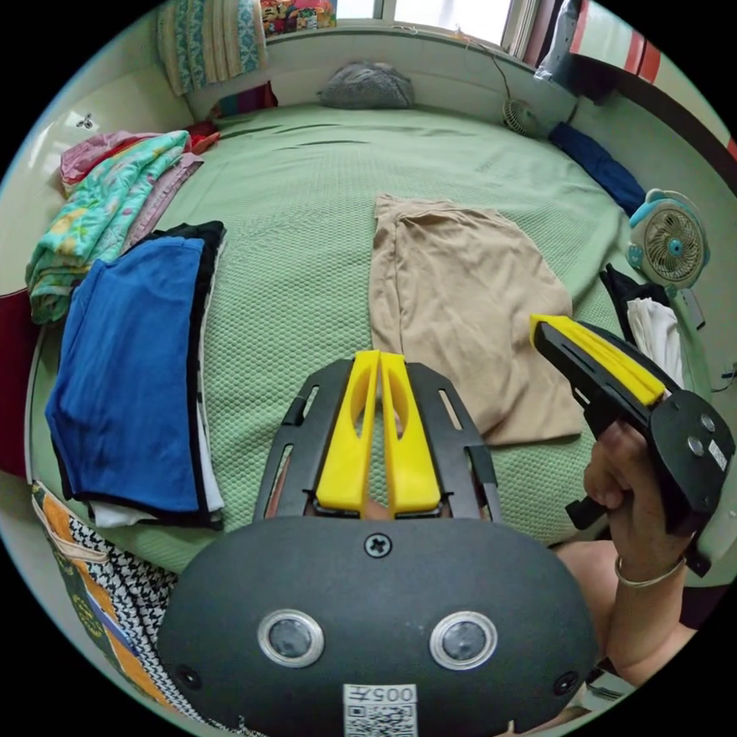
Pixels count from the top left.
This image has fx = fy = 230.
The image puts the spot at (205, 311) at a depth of 10 inches.
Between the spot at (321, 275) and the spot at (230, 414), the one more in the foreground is the spot at (230, 414).
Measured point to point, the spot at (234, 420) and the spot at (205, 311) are 6 inches apart.
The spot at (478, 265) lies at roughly 11 inches from the camera.
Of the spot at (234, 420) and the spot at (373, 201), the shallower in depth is the spot at (234, 420).
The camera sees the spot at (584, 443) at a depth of 8 inches.
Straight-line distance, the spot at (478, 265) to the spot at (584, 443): 11 inches.
